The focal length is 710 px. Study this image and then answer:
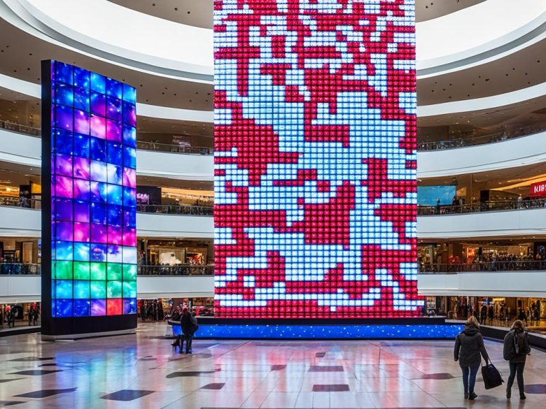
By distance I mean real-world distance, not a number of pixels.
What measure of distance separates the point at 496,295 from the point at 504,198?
1355cm

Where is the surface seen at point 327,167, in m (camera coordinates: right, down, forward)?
(1.85, -1.26, 24.08)

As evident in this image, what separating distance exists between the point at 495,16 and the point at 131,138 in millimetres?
18358

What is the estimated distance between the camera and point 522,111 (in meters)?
39.9

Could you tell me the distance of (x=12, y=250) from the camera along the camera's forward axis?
41.0m

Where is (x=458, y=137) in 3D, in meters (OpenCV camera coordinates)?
(12.04, -4.36, 45.62)

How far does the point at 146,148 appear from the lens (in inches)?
1579

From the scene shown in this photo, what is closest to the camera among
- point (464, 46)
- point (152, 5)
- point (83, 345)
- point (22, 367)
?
point (22, 367)

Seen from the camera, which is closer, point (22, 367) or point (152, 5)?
point (22, 367)

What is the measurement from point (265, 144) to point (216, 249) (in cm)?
396

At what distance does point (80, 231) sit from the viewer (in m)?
26.0

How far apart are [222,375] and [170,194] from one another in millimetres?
33938

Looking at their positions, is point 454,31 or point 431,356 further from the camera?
point 454,31

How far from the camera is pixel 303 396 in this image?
12.4m

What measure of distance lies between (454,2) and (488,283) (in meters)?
14.1

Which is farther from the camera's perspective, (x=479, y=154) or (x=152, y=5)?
(x=479, y=154)

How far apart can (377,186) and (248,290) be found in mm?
5605

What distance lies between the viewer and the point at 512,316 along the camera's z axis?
42924 mm

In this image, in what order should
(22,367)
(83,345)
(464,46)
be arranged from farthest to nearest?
(464,46), (83,345), (22,367)

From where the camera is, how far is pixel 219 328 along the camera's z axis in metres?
24.0

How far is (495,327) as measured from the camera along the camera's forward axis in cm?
2575

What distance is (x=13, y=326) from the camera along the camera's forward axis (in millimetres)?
32289

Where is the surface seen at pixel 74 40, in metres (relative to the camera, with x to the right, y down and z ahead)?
(-8.95, -7.42, 32.24)
